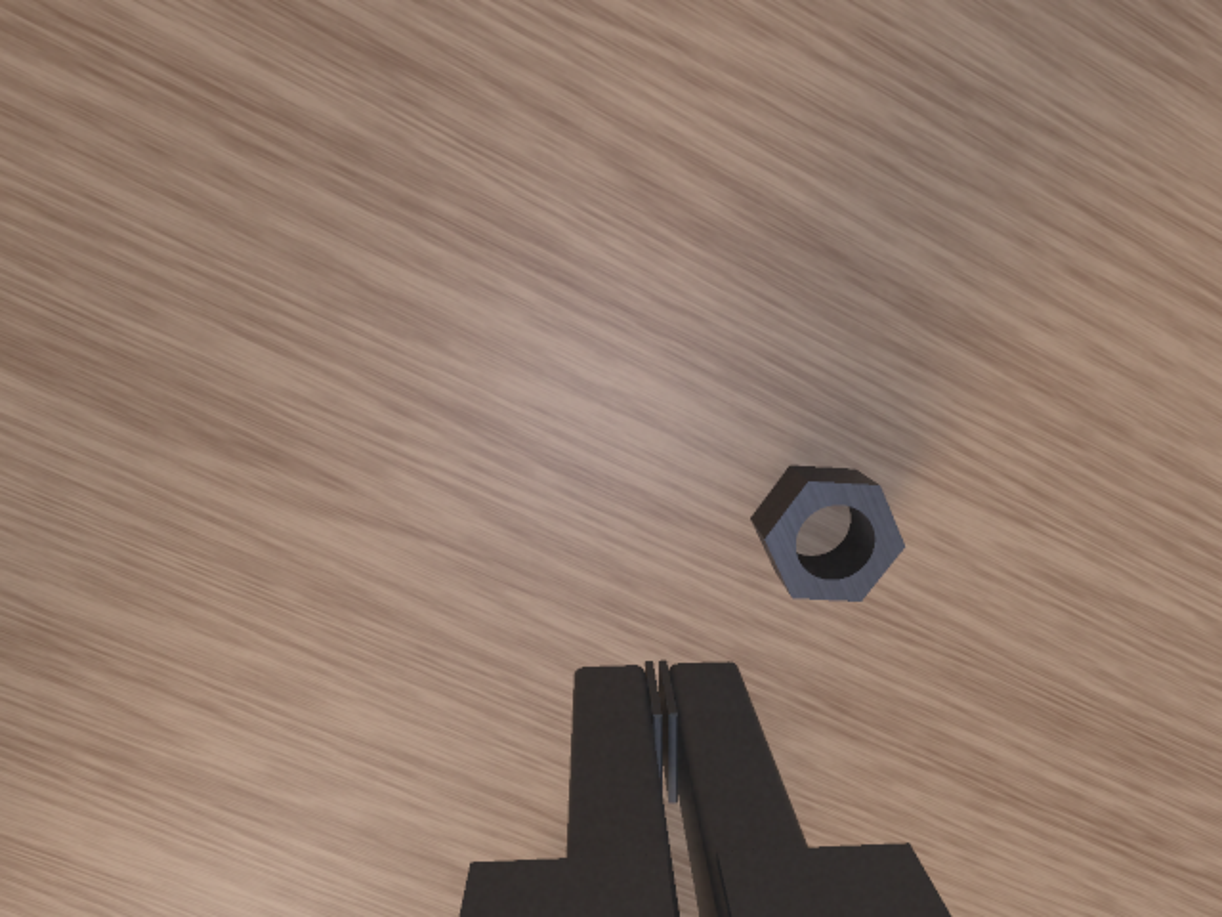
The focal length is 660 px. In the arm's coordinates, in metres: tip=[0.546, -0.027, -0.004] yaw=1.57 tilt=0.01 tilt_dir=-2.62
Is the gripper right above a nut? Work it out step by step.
Nut: at (841, 562)
Spot straight below the gripper: (644, 620)
Gap right in the picture ≈ 0.043 m
Gap up in the picture ≈ 0.016 m
Picture right, in the arm's axes = (cos(yaw), sin(yaw)) = (cos(1.57), sin(1.57)) = (0.001, 1.000)
Picture up, in the arm's axes = (-sin(yaw), cos(yaw)) = (-1.000, 0.001)
Move = gap right * picture right + gap up * picture up = 0.043 * (0.001, 1.000) + 0.016 * (-1.000, 0.001) = (-0.016, 0.043) m
Goal = tip + move = (0.546, -0.027) + (-0.016, 0.043) = (0.530, 0.016) m
Distance to move = sqrt((-0.016)^2 + 0.043^2) = 0.046 m
Lined up (within 0.02 m)? 0.046 >= 0.02, so no
